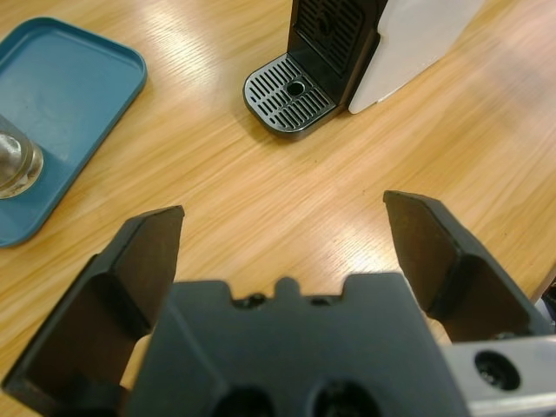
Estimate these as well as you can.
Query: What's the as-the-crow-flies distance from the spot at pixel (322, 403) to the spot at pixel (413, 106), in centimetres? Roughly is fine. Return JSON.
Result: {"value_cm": 36}
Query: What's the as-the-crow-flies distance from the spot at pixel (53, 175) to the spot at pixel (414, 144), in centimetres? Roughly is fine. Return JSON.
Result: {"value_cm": 38}
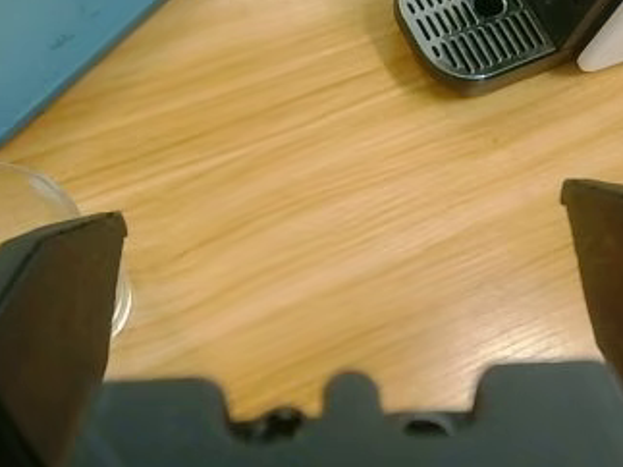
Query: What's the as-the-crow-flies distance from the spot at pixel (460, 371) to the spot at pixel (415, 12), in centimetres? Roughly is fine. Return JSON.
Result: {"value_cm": 20}
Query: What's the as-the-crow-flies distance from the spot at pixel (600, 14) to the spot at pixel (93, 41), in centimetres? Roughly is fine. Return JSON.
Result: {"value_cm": 28}
